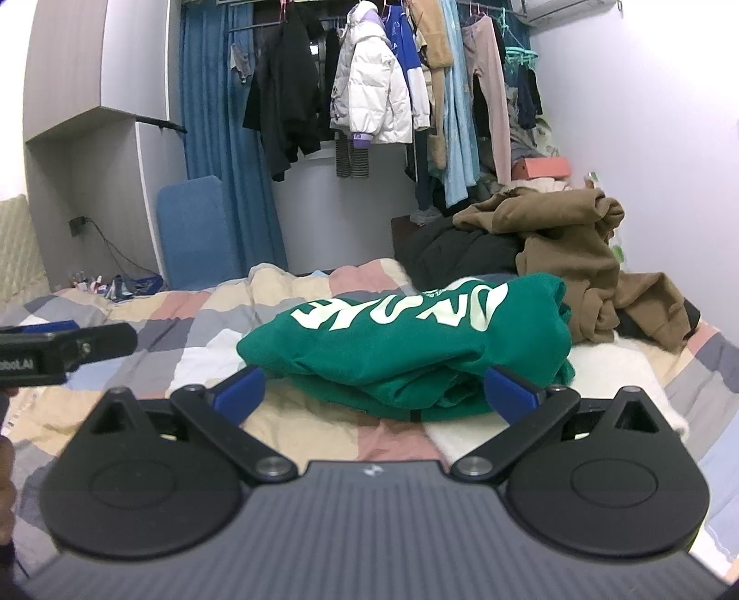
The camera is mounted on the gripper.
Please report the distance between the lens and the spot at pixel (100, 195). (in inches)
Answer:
51.8
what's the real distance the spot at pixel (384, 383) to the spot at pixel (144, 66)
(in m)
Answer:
1.966
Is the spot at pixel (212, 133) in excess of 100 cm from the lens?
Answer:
yes
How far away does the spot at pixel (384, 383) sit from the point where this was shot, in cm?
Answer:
37.6
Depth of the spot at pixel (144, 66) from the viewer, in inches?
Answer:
47.5
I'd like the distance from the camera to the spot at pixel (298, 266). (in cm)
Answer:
284.7
